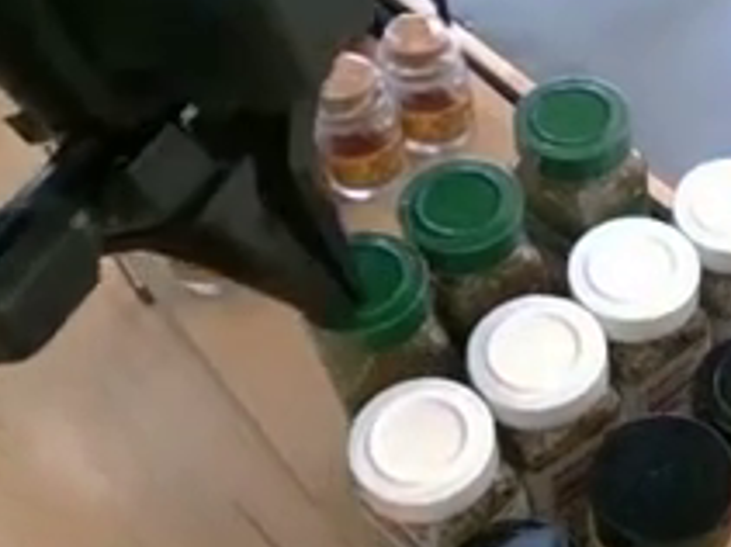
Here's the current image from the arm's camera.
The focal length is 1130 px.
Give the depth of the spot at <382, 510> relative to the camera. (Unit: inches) Around 13.5 inches.
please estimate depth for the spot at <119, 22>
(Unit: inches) Around 11.7 inches.
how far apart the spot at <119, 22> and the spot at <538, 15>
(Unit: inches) Around 69.7 inches.
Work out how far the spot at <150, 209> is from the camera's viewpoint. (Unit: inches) Around 12.5 inches.
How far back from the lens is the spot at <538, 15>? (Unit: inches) Around 78.3 inches.
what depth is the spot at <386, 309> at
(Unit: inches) Around 15.1 inches.
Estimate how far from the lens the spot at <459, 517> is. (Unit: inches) Around 13.7 inches.
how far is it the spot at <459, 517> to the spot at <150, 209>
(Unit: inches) Around 4.9 inches.
